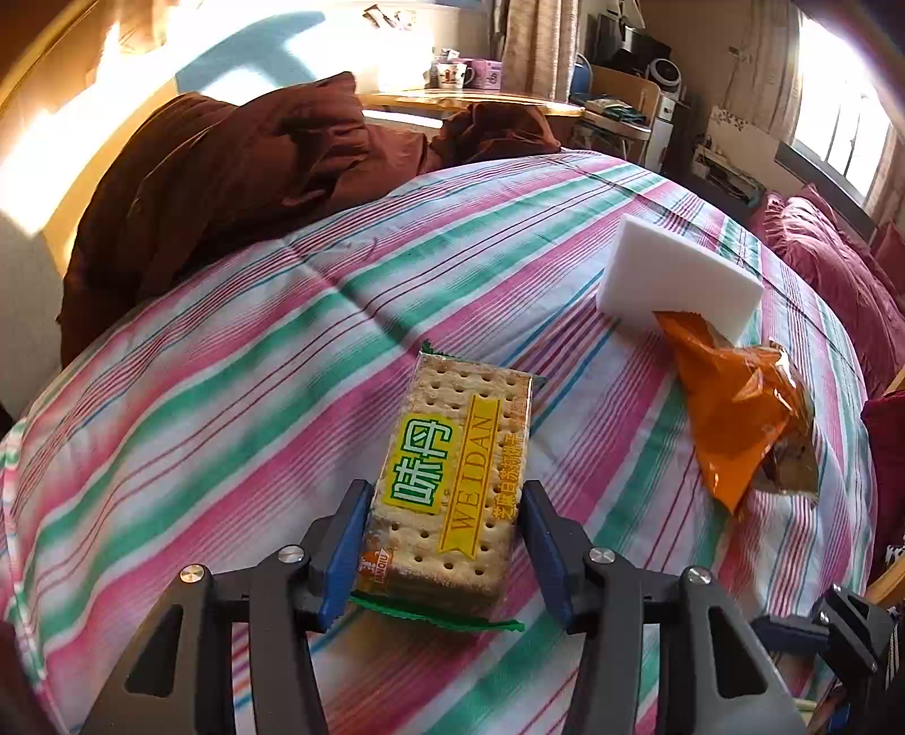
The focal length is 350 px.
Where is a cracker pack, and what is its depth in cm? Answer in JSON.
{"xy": [444, 509], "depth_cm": 10.2}
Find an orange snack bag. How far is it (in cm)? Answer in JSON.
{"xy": [724, 379], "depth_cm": 11.0}
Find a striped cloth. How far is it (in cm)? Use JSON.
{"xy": [221, 419], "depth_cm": 13.5}
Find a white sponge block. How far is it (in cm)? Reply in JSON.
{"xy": [655, 271], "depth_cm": 15.1}
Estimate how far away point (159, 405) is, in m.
0.134
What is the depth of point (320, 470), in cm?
12.5
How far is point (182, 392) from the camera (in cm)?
14.0
